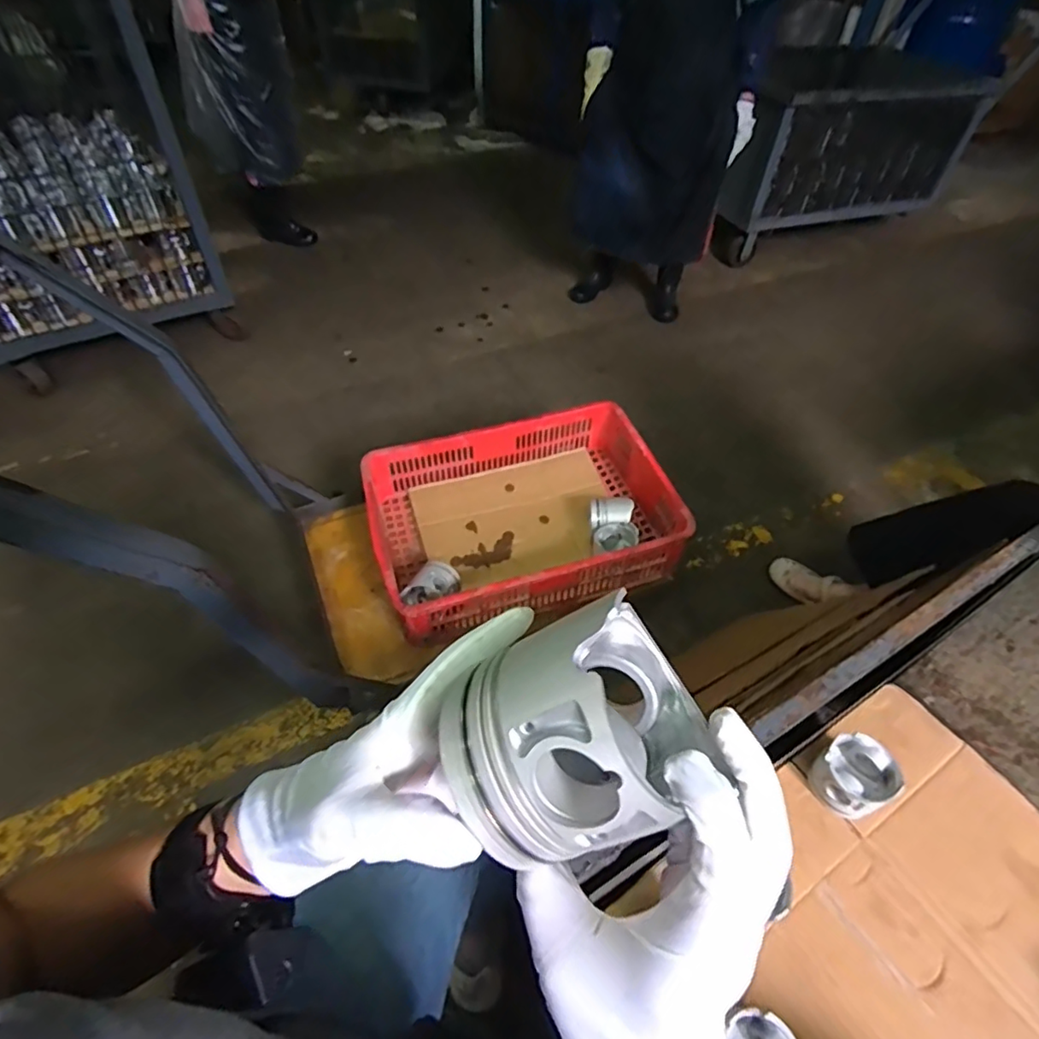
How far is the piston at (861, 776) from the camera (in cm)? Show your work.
Edges: (828, 745), (891, 802)
Real span: about 11.8 cm
Span in pixels = sqrt((891 - 828)^2 + (802 - 745)^2) = 85 px
Focal length: about 580 px
Distance = focal length * real span / span in pixels = 580 * 11.8 / 85 = 80.5 cm
